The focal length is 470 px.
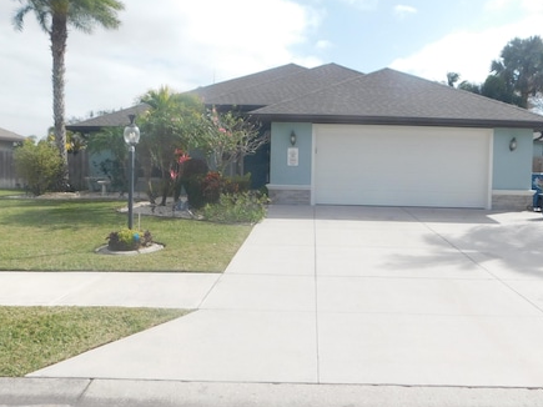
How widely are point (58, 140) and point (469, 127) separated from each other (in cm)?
1414

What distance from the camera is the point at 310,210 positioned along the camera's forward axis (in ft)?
43.6

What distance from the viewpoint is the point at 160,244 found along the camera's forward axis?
8909 millimetres

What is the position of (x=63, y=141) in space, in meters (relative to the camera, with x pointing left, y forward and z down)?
(7.40, 17.45, -2.24)

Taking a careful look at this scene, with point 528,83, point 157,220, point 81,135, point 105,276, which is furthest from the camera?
point 528,83

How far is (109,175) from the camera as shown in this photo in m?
17.7

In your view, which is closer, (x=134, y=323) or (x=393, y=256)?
(x=134, y=323)

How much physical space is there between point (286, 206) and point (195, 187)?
3.02 m

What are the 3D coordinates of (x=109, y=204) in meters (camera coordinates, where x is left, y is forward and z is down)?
(4.84, 14.64, -0.01)

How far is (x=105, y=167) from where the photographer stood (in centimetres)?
1767

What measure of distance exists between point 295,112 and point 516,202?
735cm

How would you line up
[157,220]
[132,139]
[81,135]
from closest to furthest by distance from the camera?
[132,139]
[157,220]
[81,135]

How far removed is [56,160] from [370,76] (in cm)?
1136

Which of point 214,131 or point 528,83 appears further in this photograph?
point 528,83

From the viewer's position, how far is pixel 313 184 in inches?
562

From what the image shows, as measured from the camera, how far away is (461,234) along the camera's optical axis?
394 inches

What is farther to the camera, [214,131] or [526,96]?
[526,96]

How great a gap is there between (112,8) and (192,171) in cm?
829

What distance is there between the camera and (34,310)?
5450mm

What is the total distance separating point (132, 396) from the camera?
12.3ft

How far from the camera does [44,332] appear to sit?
189 inches

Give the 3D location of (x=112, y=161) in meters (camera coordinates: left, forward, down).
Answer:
(5.66, 17.43, -1.54)

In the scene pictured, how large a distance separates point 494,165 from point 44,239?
39.6ft
